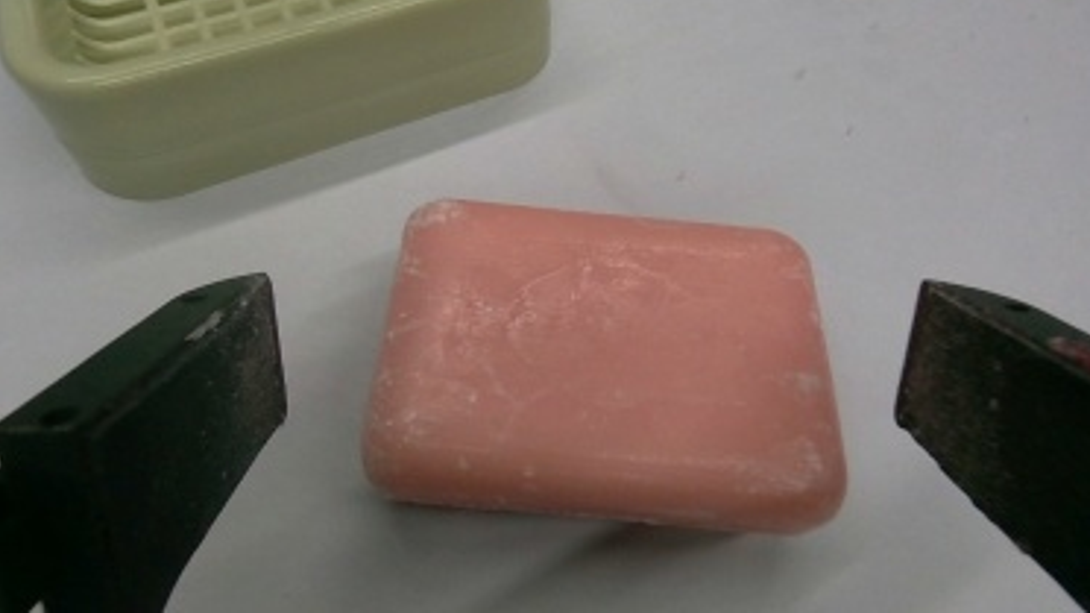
will need to grip the pink soap bar at 605,376, how wide is it
Round it.
=> 2 inches
Distance of the pink soap bar at 605,376 from the lens? Round it.
=> 4 inches
Next: overall length of the pink soap bar at 605,376. Round it.
=> 3 inches
